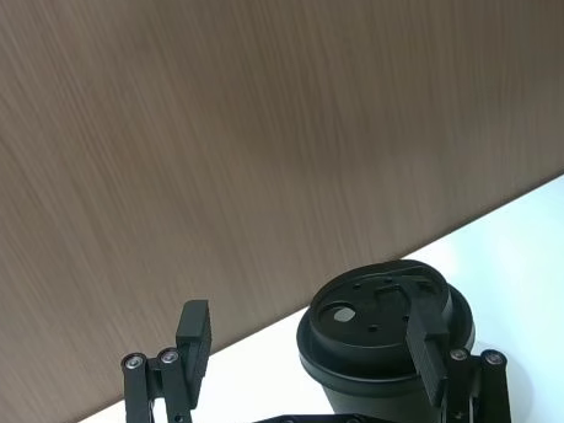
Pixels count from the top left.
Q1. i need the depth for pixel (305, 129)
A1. Depth: 39.4 centimeters.

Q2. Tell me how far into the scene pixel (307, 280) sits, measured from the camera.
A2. 43.8 centimeters from the camera.

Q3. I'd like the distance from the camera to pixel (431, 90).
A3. Close to 43.3 centimeters.

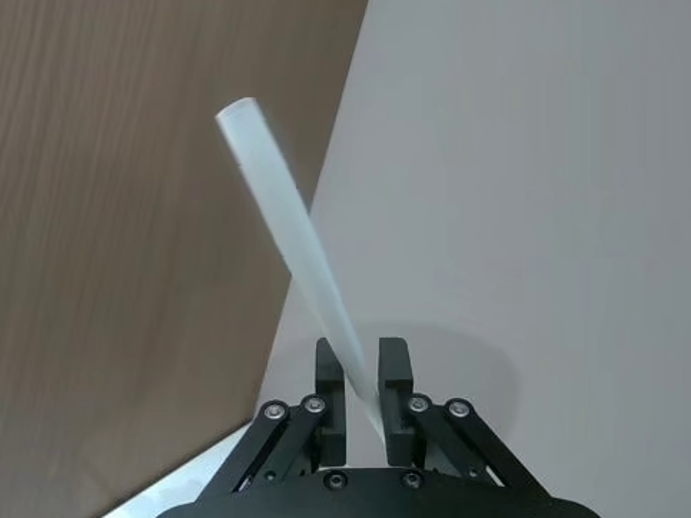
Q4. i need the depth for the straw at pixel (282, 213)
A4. Depth: 14.4 centimeters.

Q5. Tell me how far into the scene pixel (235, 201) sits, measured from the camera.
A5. 61.2 centimeters from the camera.

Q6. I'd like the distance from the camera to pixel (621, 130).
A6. Close to 64.2 centimeters.

